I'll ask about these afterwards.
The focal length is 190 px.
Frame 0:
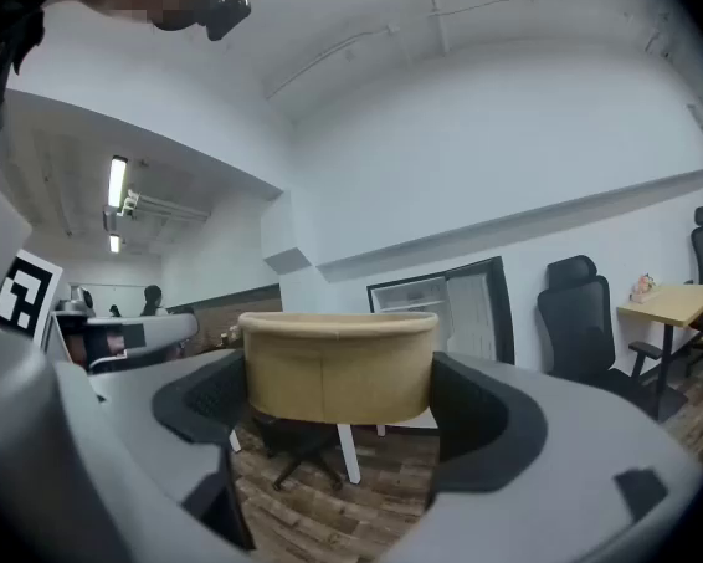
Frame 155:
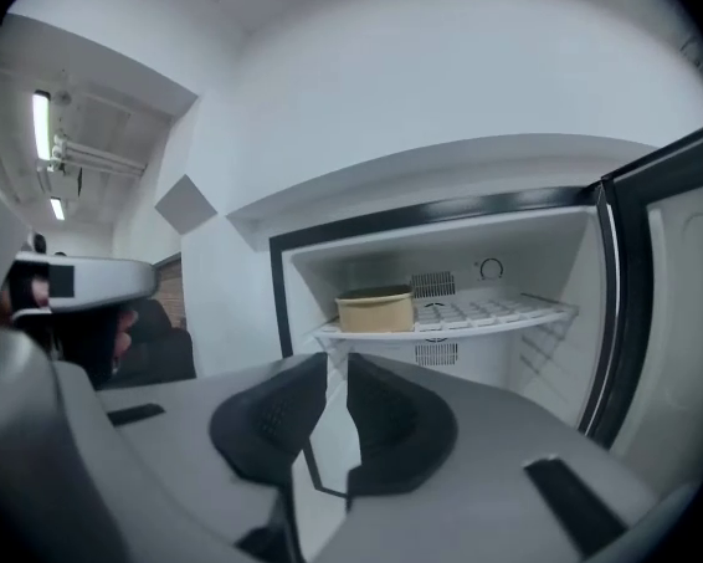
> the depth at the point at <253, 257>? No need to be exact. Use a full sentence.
The picture puts the point at <253, 257> at a depth of 0.8 m.
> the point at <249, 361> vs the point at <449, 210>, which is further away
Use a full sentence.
Comparing how far the point at <249, 361> and the point at <449, 210> are from the camera, the farther is the point at <249, 361>.
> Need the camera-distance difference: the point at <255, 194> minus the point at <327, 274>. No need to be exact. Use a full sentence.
The front-to-back separation from the point at <327, 274> back to the point at <255, 194> is 0.3 m.
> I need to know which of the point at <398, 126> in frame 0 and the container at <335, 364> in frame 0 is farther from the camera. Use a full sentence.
Comparing how far the point at <398, 126> in frame 0 and the container at <335, 364> in frame 0 are from the camera, the farther is the point at <398, 126> in frame 0.
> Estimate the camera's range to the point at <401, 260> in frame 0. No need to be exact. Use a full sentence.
From the lens, the point at <401, 260> in frame 0 is about 1.4 m away.
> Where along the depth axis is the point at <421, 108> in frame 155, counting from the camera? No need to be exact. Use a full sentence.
The z-distance from the camera to the point at <421, 108> in frame 155 is 0.4 m.
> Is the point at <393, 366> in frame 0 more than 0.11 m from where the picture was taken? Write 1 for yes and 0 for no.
0
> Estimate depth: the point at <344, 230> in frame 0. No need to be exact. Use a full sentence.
The point at <344, 230> in frame 0 has a depth from the camera of 1.4 m.
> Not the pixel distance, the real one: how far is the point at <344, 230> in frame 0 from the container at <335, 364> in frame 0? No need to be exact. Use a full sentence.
Measured point to point, the point at <344, 230> in frame 0 and the container at <335, 364> in frame 0 are 1.4 m apart.
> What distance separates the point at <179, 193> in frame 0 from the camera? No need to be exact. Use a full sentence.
The distance between the lens and the point at <179, 193> in frame 0 is 2.2 m.
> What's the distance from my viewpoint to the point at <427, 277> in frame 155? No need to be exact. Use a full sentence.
The point at <427, 277> in frame 155 appears at a camera distance of 0.4 m.
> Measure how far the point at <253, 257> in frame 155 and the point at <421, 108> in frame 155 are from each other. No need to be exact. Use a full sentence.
A string stretched from the point at <253, 257> in frame 155 to the point at <421, 108> in frame 155 would measure 0.9 m.
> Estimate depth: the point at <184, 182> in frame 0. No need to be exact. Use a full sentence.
The distance from the camera to the point at <184, 182> in frame 0 is 2.0 m.
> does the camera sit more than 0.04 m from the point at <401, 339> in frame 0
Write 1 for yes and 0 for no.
1
